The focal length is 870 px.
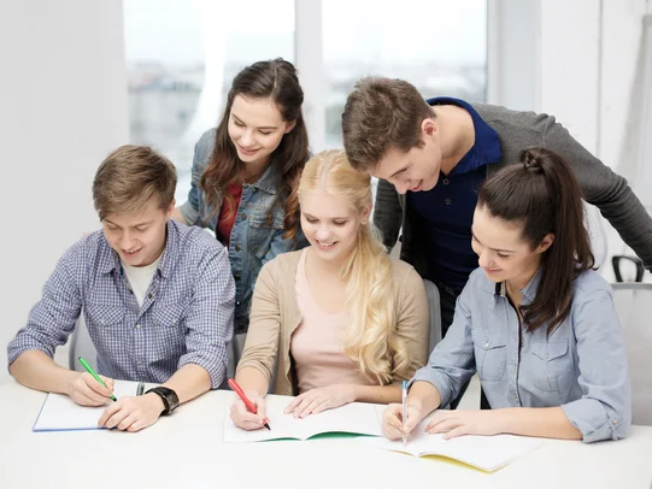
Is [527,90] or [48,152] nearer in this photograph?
[48,152]

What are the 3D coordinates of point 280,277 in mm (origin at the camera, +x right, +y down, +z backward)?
(-106, 76, -2006)

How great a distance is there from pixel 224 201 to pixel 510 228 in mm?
885

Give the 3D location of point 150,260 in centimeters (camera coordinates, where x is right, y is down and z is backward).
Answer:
(-40, 4, -198)

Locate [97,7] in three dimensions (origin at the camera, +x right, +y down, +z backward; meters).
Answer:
(-0.78, -0.81, -2.99)

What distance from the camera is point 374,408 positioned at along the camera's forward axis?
5.55 feet

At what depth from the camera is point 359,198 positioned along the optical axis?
1919 mm

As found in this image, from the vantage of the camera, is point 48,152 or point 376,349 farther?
point 48,152

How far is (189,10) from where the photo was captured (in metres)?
3.60

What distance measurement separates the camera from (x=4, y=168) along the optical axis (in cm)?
270

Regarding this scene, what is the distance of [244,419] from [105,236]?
61cm

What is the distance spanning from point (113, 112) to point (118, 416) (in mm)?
1730

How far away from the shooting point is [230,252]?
7.29 feet

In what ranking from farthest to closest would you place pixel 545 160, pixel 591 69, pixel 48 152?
pixel 591 69
pixel 48 152
pixel 545 160

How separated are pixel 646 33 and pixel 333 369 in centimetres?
231

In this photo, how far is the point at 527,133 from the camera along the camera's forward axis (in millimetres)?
1847

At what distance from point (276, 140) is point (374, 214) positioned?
0.31 metres

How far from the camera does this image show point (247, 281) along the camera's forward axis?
7.33 feet

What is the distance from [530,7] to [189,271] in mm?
2544

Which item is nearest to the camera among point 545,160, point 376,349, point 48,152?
point 545,160

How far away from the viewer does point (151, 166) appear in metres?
1.91

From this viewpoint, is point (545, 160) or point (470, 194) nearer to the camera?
point (545, 160)

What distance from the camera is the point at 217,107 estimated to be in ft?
12.2
